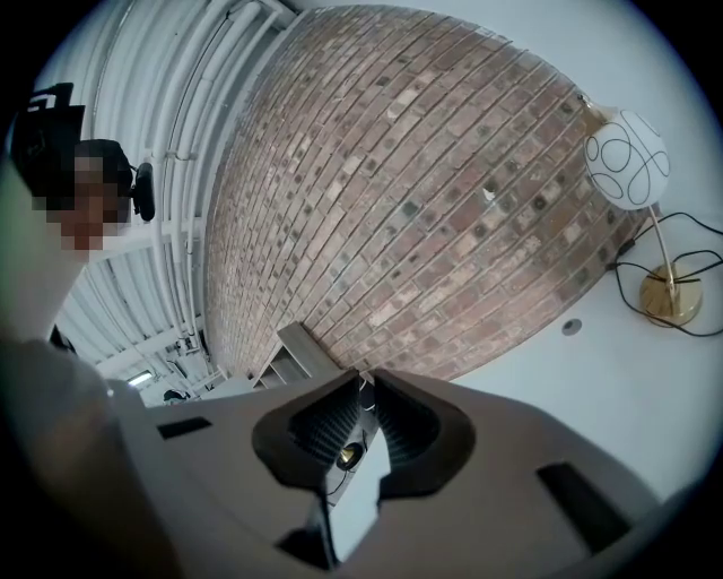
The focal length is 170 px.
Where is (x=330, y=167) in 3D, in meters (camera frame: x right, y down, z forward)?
(-0.117, -0.398, 0.490)

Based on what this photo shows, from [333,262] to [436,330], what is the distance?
0.41 metres

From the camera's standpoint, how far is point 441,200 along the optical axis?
0.39 m

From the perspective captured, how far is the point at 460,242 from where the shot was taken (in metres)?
0.40

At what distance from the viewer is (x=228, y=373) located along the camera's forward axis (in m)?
2.19

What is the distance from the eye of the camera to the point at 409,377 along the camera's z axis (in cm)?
9.4

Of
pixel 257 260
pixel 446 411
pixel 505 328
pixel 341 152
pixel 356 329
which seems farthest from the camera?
pixel 257 260

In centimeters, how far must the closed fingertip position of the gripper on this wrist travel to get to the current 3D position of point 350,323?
54.6

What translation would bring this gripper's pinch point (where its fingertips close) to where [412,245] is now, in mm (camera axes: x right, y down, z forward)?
(138, -172, 353)

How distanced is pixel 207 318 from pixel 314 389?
8.863 feet

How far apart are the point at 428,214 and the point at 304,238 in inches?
17.79

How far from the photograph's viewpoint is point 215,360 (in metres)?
2.49

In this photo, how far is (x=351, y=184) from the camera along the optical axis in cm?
48.0

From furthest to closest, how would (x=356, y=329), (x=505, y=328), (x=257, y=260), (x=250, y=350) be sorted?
1. (x=250, y=350)
2. (x=257, y=260)
3. (x=356, y=329)
4. (x=505, y=328)

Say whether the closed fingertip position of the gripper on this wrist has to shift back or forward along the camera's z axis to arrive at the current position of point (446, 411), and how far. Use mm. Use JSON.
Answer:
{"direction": "back", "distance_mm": 49}

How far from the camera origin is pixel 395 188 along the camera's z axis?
0.43 metres

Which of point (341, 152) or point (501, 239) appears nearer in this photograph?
point (501, 239)

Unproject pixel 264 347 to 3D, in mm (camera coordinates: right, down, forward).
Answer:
(-719, 422, 1080)

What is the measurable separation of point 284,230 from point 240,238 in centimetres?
42.6

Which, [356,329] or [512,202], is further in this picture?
[356,329]

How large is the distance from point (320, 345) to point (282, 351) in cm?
20.1

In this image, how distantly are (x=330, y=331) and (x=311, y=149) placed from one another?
0.72m

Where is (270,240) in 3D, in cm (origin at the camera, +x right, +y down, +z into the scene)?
(-44.1, -22.4, 71.7)

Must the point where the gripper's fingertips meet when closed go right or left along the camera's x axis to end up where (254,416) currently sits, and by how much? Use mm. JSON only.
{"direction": "left", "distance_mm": 36}

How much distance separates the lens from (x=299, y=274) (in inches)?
27.13

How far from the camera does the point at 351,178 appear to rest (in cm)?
47.2

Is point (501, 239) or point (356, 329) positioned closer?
point (501, 239)
